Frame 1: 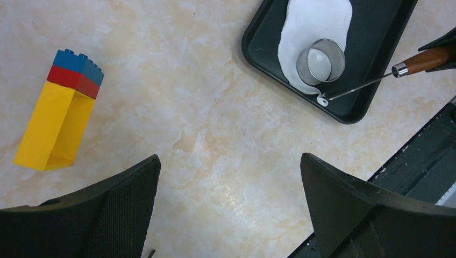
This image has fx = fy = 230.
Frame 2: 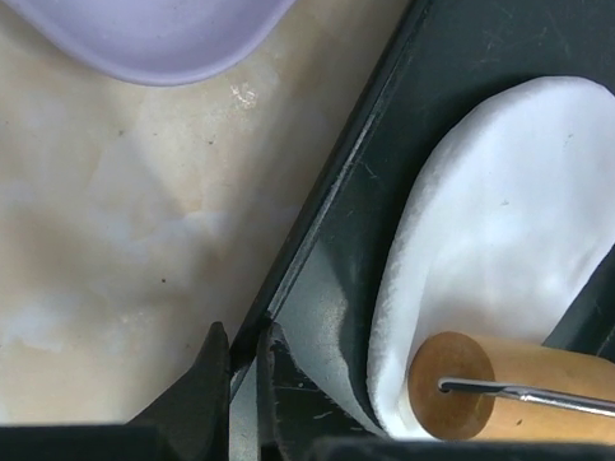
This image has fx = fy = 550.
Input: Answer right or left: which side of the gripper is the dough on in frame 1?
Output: right
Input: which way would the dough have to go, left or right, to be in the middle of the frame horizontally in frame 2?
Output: left
